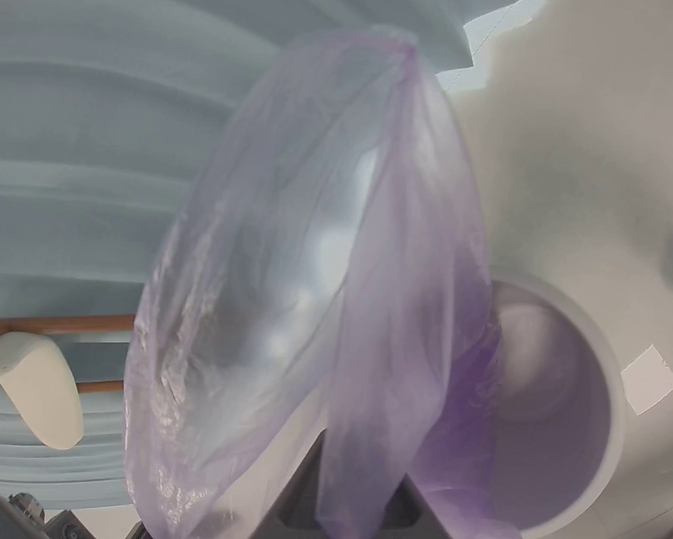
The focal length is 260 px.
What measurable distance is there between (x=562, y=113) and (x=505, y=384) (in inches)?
16.24

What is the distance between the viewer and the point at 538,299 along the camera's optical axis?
28.9cm

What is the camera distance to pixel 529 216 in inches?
12.31

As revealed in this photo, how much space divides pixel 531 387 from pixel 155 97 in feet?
2.108

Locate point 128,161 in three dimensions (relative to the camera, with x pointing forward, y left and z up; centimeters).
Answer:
(26.3, 25.9, 13.9)

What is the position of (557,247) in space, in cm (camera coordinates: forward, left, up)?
(28.1, -29.7, 3.7)

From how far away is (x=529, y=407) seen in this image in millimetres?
275

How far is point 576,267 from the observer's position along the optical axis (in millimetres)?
260

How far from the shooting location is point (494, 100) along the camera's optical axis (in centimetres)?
35.1

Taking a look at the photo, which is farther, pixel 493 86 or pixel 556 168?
pixel 493 86

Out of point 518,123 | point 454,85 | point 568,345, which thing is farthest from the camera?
point 454,85

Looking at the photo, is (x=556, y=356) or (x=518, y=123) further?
(x=518, y=123)

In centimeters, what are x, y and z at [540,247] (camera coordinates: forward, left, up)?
(30.0, -28.3, 3.7)

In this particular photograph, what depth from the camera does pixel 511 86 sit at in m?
0.325

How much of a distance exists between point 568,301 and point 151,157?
0.570m

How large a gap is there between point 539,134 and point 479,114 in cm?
11.2

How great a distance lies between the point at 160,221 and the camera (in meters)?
0.387

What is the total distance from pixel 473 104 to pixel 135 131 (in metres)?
0.517

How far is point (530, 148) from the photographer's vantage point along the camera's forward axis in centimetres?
31.0

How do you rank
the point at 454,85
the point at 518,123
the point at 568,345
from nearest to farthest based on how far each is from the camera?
1. the point at 568,345
2. the point at 518,123
3. the point at 454,85

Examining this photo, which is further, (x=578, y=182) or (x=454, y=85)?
(x=454, y=85)

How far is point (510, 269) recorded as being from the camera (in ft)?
1.083

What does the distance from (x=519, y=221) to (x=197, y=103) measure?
19.02 inches
